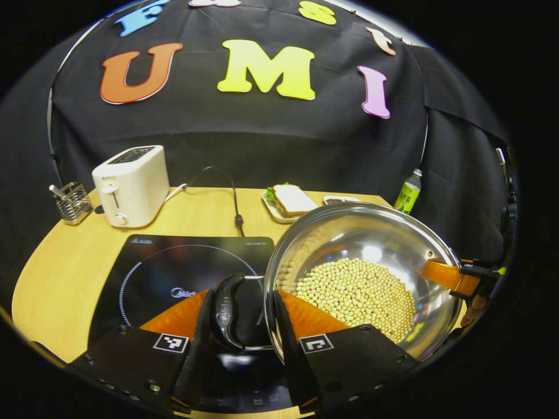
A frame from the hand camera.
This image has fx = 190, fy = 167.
Find the depth of the white toaster located at x=131, y=185. Answer in centimeters. Round it. Don't use digits.
Answer: Twenty-seven centimetres
In this picture, how far from the camera is the spot at pixel x=169, y=100 in centimeters? Round it. Don't use digits.
Answer: Forty-two centimetres
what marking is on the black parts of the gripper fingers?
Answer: black and white square tag markers
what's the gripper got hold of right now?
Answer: it's gripping the black handle of a shiny metal pan.
What distance is the spot at pixel x=367, y=115 from the camera at in centimeters? Round it. Don't use digits.
Answer: Sixty-one centimetres
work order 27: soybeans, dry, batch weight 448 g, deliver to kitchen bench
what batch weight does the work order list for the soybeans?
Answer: the work order lists a batch weight of 448 g.
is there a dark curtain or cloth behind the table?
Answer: yes, a black one
